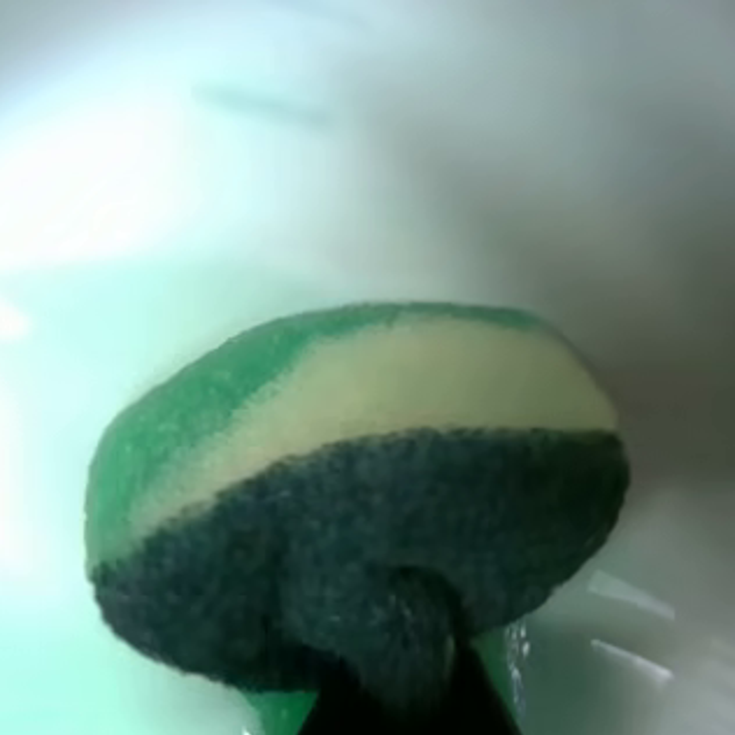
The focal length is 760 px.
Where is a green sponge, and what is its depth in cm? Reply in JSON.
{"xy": [359, 484], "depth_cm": 8.9}
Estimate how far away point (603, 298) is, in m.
0.097
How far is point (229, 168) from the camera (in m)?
0.086
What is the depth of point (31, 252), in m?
0.084
